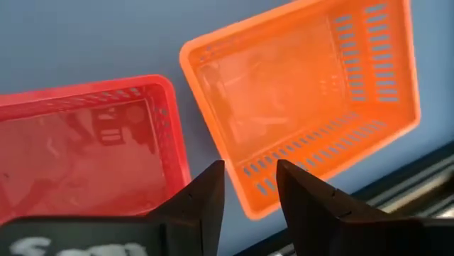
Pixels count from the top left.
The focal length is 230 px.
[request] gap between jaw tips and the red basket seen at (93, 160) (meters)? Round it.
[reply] Distance is 0.11 m.
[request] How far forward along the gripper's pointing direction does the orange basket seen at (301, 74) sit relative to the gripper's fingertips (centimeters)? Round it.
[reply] It's 10 cm.
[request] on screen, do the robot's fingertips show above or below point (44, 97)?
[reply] The robot's fingertips appear below point (44, 97) in the 2D image.
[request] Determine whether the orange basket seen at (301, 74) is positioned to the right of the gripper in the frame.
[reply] Yep.
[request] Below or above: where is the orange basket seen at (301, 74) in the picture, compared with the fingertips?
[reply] The orange basket seen at (301, 74) appears above the fingertips in the picture.
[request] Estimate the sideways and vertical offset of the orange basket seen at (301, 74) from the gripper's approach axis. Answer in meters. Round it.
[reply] It's 0.05 m right and 0.03 m up.
